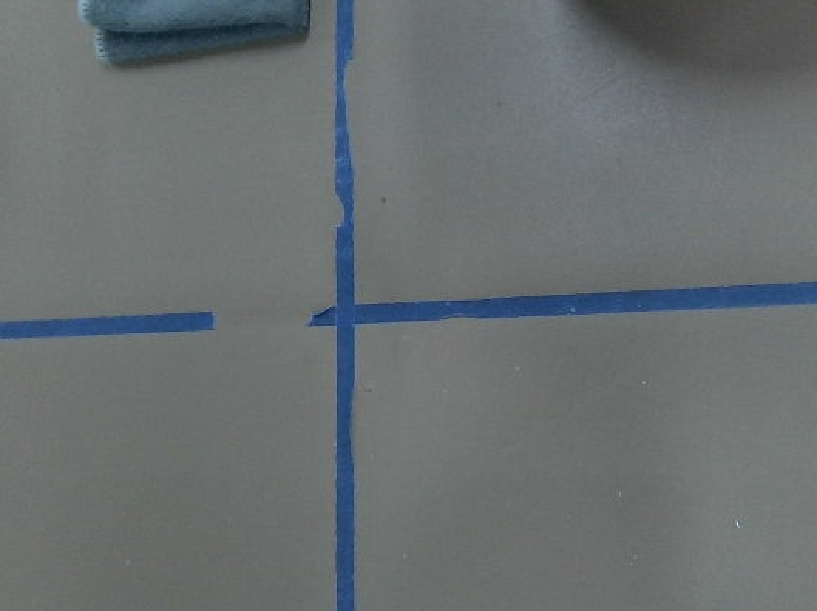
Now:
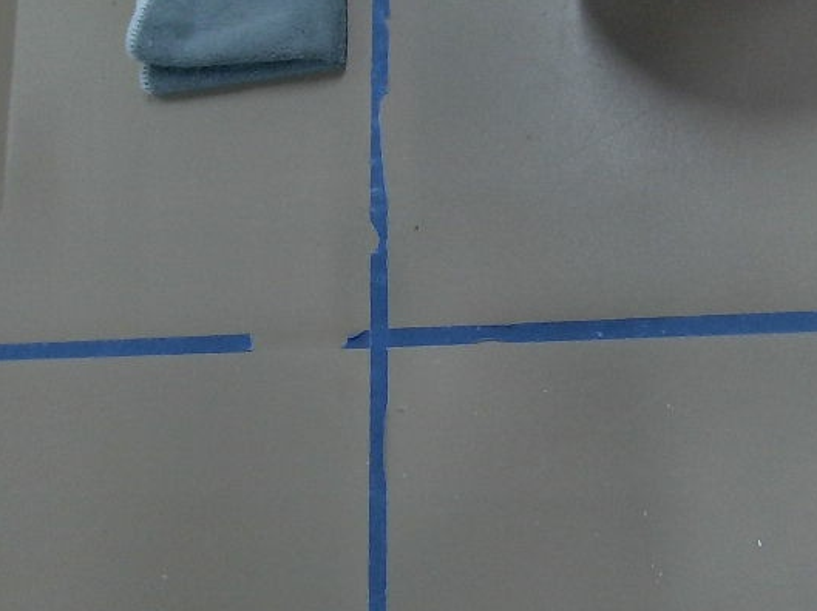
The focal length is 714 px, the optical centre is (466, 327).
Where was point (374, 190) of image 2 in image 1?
[339, 160]
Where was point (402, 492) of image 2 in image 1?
[370, 475]
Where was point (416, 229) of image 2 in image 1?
[383, 200]
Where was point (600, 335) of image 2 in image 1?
[574, 310]
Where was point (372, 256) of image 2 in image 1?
[338, 230]
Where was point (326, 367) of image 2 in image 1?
[291, 346]
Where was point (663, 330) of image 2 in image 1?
[639, 304]
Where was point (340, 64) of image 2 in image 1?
[303, 27]
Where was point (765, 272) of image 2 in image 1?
[745, 242]
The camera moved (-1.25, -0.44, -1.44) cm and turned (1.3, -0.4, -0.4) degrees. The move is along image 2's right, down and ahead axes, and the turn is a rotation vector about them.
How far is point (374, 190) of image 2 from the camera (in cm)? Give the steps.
In image 1: (339, 160)
Lens distortion: small
Corrected for the turn = (339, 160) rotated by (-1.3, 0.4, 0.4) degrees = (346, 176)
Shift in x = 346 − 374 = -28 px
Pixels from centre = 346 − 466 = -120 px
Depth = (focal length × move right − pixels from centre × move ahead) ÷ shift = (714 × (-1.25) − (-120) × (-1.44)) ÷ (-28) = (-892.5 − 172.8) ÷ (-28) = -1065.3 ÷ (-28) = 38.0 cm
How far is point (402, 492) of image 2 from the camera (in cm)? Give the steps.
In image 1: (370, 475)
Lens distortion: small
Corrected for the turn = (370, 475) rotated by (-1.3, 0.4, 0.4) degrees = (374, 491)
Shift in x = 374 − 402 = -28 px
Pixels from centre = 374 − 466 = -92 px
Depth = (focal length × move right − pixels from centre × move ahead) ÷ shift = (714 × (-1.25) − (-92) × (-1.44)) ÷ (-28) = (-892.5 − 132.48) ÷ (-28) = -1024.98 ÷ (-28) = 36.6 cm
